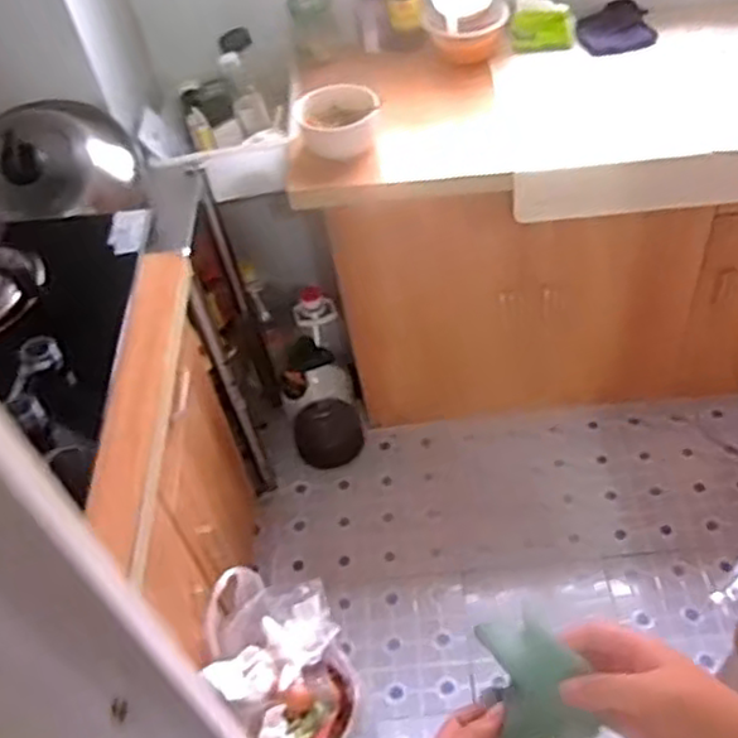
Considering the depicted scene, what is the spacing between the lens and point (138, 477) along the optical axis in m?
1.053

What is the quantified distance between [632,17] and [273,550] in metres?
1.316

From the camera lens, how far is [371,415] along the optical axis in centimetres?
190.1

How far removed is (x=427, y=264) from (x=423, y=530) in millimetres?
622

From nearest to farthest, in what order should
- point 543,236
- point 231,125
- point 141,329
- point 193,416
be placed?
point 141,329 < point 193,416 < point 543,236 < point 231,125

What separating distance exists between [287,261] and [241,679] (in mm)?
1181

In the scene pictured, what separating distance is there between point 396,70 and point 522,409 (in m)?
0.772

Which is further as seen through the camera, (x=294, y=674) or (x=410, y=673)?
(x=410, y=673)

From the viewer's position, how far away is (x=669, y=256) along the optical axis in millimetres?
1566

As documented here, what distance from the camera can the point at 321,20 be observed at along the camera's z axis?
5.480 ft

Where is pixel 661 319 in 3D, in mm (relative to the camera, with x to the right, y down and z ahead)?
(624, -104, 1689)

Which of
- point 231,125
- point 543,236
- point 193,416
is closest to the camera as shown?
point 193,416

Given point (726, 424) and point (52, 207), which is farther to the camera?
point (726, 424)

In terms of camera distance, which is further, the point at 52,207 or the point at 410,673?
the point at 410,673

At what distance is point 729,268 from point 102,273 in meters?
1.159

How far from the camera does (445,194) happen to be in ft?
4.720

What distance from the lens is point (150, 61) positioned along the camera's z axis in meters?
1.694

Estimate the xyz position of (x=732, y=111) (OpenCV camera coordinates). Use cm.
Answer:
(70.5, -49.8, 155.2)

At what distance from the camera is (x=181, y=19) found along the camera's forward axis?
1.673 metres

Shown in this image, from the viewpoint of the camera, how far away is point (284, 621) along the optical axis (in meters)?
1.291

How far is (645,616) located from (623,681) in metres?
1.175

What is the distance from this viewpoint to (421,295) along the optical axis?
1.646 meters

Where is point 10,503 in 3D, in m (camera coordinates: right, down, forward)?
(-0.132, 0.051, 0.308)
